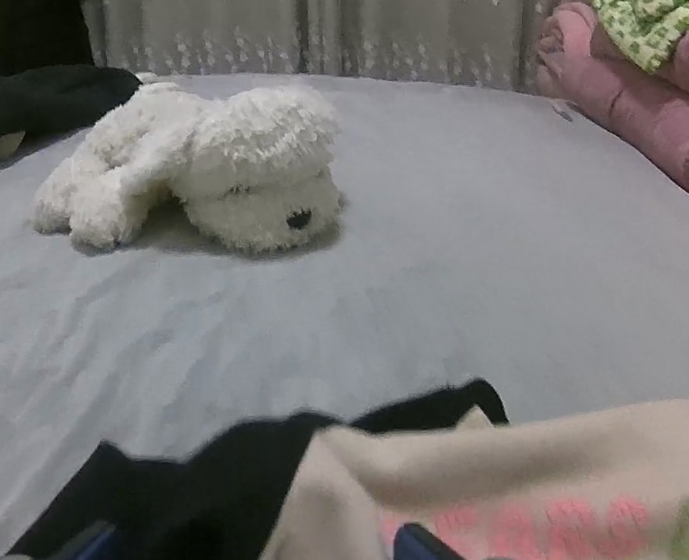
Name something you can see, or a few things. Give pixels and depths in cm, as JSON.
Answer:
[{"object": "cream sweatshirt", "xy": [533, 471], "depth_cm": 20.3}, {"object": "white plush dog", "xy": [215, 176], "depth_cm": 40.5}]

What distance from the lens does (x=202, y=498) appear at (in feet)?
0.482

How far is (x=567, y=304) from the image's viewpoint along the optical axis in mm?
384

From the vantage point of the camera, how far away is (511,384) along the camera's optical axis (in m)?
0.298

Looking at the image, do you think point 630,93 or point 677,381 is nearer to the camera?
point 677,381

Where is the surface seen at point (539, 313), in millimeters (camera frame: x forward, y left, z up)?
(369, -130, -18)

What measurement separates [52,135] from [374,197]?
0.567 meters

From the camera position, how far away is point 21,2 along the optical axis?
1.853 metres

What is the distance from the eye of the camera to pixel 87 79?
2.805 ft

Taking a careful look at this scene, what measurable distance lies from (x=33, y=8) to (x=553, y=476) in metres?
2.424

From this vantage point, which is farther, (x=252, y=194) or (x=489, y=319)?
(x=252, y=194)

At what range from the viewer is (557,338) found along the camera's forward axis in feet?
1.126

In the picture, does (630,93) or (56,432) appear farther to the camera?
(630,93)

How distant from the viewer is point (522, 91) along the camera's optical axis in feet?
7.148

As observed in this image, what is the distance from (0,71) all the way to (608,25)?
2.145 meters

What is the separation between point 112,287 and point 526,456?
283 millimetres

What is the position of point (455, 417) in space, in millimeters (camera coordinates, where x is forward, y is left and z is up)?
(238, -48, -57)

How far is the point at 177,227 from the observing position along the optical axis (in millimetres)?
458
